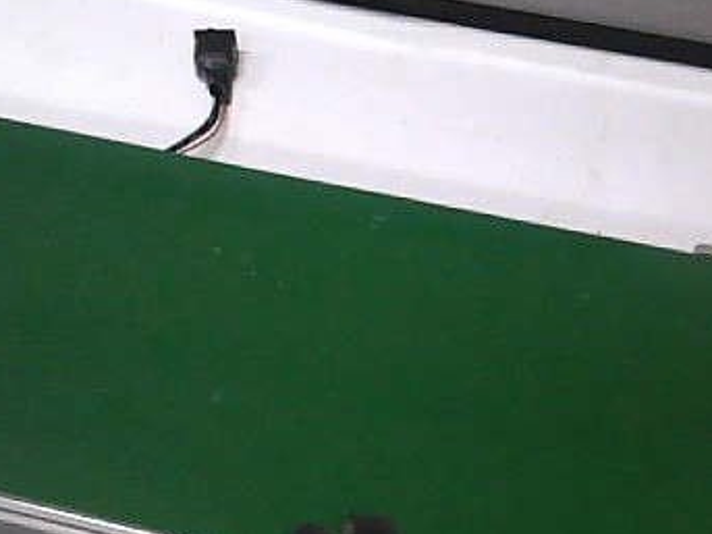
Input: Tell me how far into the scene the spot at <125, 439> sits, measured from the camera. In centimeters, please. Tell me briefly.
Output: The spot at <125, 439> is at a depth of 33 cm.
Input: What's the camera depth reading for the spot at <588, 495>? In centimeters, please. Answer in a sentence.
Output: The camera is separated from the spot at <588, 495> by 32 cm.
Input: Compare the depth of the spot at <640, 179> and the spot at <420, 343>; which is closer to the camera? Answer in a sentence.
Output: Of the spot at <640, 179> and the spot at <420, 343>, the shallower in depth is the spot at <420, 343>.
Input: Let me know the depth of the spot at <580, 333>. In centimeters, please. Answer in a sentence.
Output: The distance from the camera to the spot at <580, 333> is 35 cm.
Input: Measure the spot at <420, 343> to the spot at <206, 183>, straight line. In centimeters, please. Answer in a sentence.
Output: From the spot at <420, 343> to the spot at <206, 183> it is 10 cm.
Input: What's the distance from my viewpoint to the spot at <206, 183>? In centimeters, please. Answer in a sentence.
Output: The estimated depth of the spot at <206, 183> from the camera is 39 cm.
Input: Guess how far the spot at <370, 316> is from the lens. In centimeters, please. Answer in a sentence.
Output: The range from the camera to the spot at <370, 316> is 35 cm.
